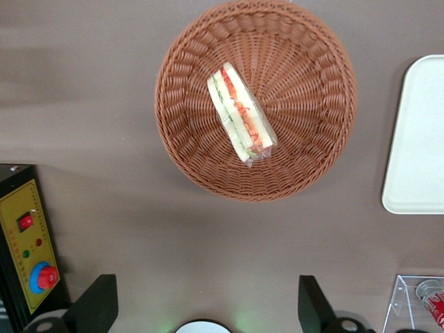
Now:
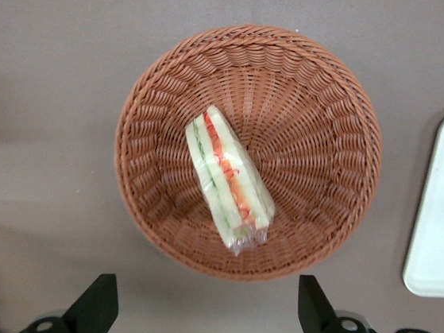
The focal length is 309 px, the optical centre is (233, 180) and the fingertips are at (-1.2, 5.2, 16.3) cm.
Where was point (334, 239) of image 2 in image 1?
[324, 164]
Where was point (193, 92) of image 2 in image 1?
[212, 53]
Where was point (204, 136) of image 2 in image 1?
[222, 85]
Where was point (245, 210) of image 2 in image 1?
[255, 135]
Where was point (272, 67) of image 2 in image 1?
[272, 31]
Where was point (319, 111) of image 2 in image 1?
[310, 64]
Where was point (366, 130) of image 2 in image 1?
[344, 76]
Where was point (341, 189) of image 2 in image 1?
[328, 126]
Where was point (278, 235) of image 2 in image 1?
[281, 167]
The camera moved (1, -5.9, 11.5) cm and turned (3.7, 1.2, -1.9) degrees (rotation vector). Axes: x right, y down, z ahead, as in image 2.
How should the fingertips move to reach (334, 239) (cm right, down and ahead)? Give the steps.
In image 1: (324, 164)
Lens distortion: small
Without the rotation = (324, 164) rotated by (-3.7, -1.2, 1.9) degrees = (317, 187)
Parallax in y = 187 - 239 = -52 px
Pixels from centre = 187 - 180 = 7 px
Depth = (focal length · move down - pixels from centre · move ahead) / parallax = (309 · (-5.9) - 7 · 11.5) / (-52) = (-1823.1 - 80.5) / (-52) = -1903.6 / (-52) = 36.6 cm
Right of the camera = (x - centre x) · depth / focal length = (334 - 233) · 36.6 / 309 = 12.0 cm
Down from the camera = (y - centre y) · depth / focal length = (239 - 180) · 36.6 / 309 = 7.0 cm
From the fingertips = (right, down, depth) - fingertips = (12.0, 7.0, 36.6) - (-1.2, 5.2, 16.3) = (13.2, 1.8, 20.3) cm
Would closing now pinch that exact spot? no
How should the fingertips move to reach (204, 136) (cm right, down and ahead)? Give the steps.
In image 1: (222, 85)
Lens distortion: small
Without the rotation = (222, 85) rotated by (-3.7, -1.2, 1.9) degrees = (219, 106)
Parallax in y = 106 - 136 = -30 px
Pixels from centre = 106 - 180 = -74 px
Depth = (focal length · move down - pixels from centre · move ahead) / parallax = (309 · (-5.9) - (-74) · 11.5) / (-30) = (-1823.1 - (-851)) / (-30) = -972.1 / (-30) = 32.4 cm
Right of the camera = (x - centre x) · depth / focal length = (204 - 233) · 32.4 / 309 = -3.0 cm
Down from the camera = (y - centre y) · depth / focal length = (136 - 180) · 32.4 / 309 = -4.6 cm
From the fingertips = (right, down, depth) - fingertips = (-3.0, -4.6, 32.4) - (-1.2, 5.2, 16.3) = (-1.8, -9.8, 16.1) cm
Would closing now pinch that exact spot? no
